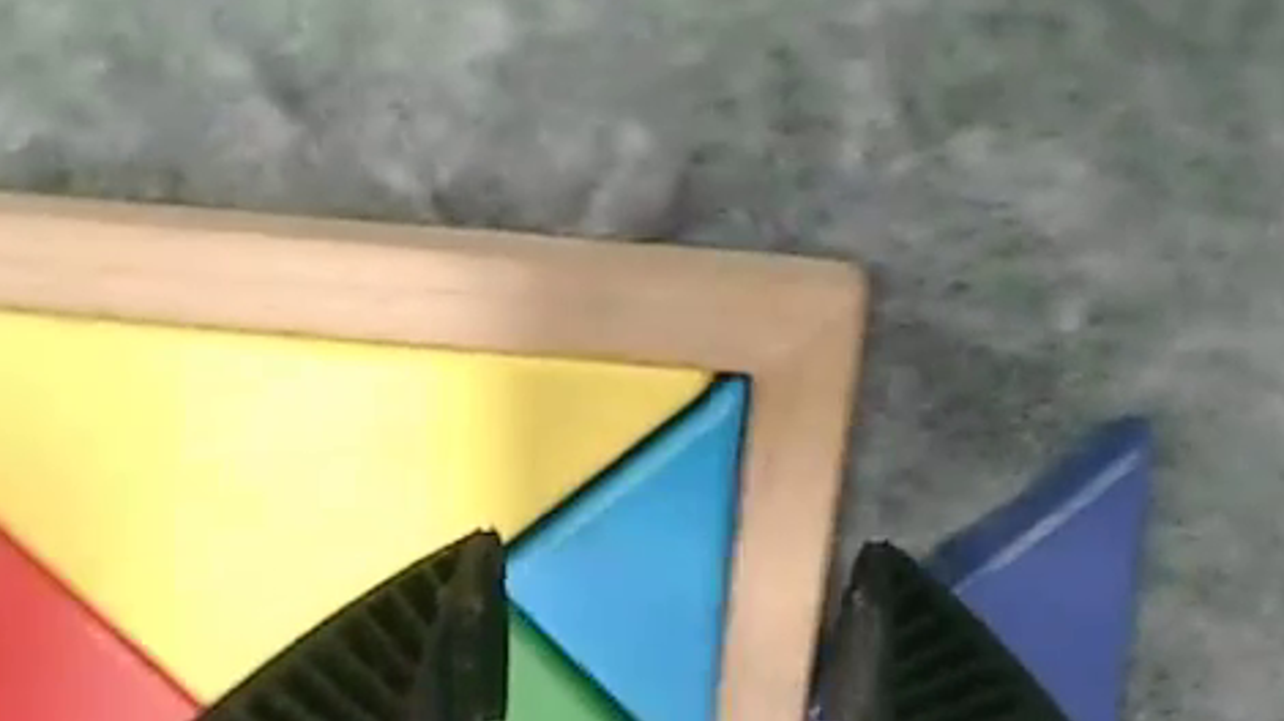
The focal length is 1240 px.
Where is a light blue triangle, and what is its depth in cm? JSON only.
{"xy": [648, 561], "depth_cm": 13.2}
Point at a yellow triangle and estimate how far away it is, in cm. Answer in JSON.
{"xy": [228, 468], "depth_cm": 13.3}
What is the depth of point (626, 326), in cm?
12.4
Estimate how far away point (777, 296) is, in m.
0.12
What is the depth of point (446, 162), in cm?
13.1
